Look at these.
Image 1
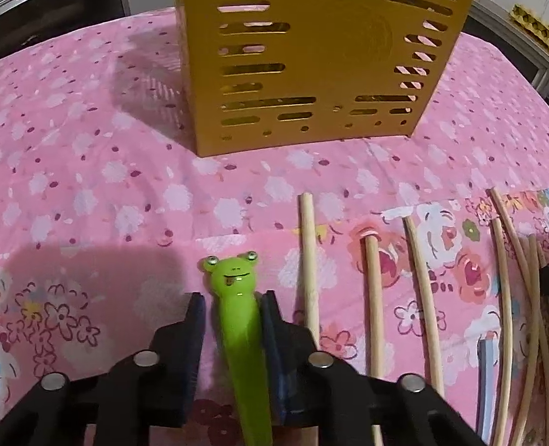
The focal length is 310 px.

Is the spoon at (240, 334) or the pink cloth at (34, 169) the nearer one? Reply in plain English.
Comparing how far the spoon at (240, 334) and the pink cloth at (34, 169) are from the camera, the nearer is the spoon.
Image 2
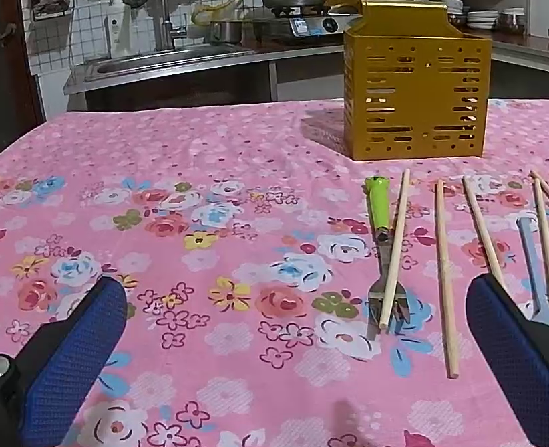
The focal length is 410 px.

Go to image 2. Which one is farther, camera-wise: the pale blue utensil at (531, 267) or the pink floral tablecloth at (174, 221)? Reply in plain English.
Of the pale blue utensil at (531, 267) and the pink floral tablecloth at (174, 221), the one farther from the camera is the pink floral tablecloth.
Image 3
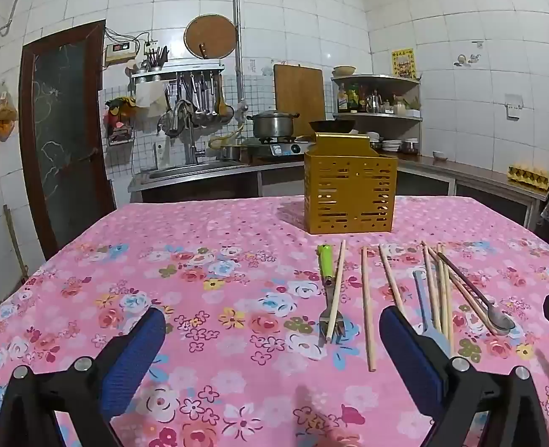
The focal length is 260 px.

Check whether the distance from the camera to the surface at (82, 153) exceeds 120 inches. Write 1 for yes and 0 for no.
0
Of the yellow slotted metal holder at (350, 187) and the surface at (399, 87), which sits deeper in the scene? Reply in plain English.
Of the yellow slotted metal holder at (350, 187) and the surface at (399, 87), the more distant from the viewpoint is the surface at (399, 87).
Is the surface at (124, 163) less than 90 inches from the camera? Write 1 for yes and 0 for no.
1
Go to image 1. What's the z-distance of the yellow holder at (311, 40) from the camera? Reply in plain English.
Seen from the camera, the yellow holder at (311, 40) lies at a depth of 5 inches.
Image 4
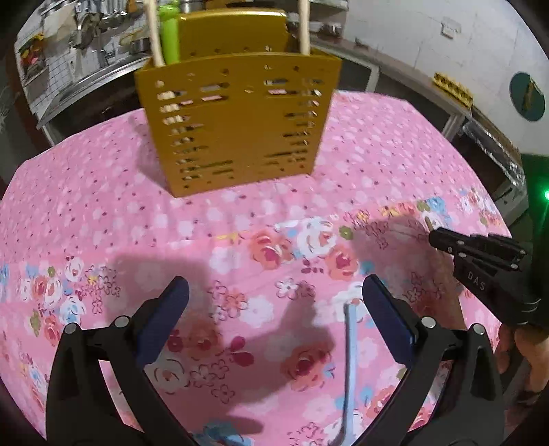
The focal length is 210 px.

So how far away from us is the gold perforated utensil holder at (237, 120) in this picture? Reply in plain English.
The depth of the gold perforated utensil holder at (237, 120) is 6 inches.
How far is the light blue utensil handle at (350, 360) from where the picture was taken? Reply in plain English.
The distance between the lens and the light blue utensil handle at (350, 360) is 5 inches.
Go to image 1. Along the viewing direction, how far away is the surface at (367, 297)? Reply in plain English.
The surface at (367, 297) has a depth from the camera of 5 inches.
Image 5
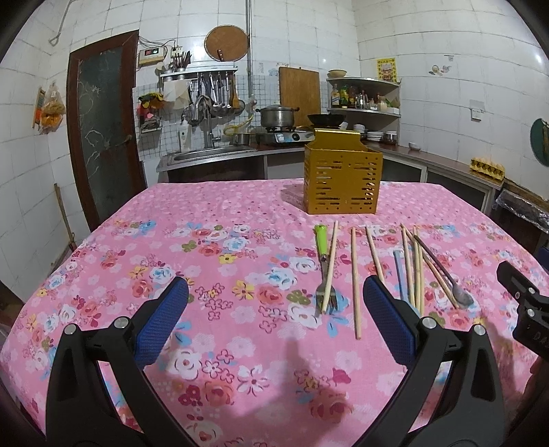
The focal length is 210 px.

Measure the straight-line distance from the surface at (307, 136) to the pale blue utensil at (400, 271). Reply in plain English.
The direct distance between the surface at (307, 136) and the pale blue utensil at (400, 271) works out to 49 inches.
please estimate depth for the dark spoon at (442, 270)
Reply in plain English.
Along the camera's viewing axis, the dark spoon at (442, 270) is 9 inches out.
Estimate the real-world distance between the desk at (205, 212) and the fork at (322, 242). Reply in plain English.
The distance of the desk at (205, 212) from the fork at (322, 242) is about 10 inches.
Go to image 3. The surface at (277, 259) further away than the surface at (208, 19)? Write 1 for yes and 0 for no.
0
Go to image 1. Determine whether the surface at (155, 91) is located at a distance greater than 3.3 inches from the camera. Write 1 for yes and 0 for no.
1
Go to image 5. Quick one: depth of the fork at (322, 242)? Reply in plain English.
The camera is separated from the fork at (322, 242) by 12 inches.
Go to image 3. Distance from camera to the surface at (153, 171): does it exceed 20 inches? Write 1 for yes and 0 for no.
1
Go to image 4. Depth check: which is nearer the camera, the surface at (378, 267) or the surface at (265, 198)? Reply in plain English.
Of the surface at (378, 267) and the surface at (265, 198), the camera is closer to the surface at (378, 267).
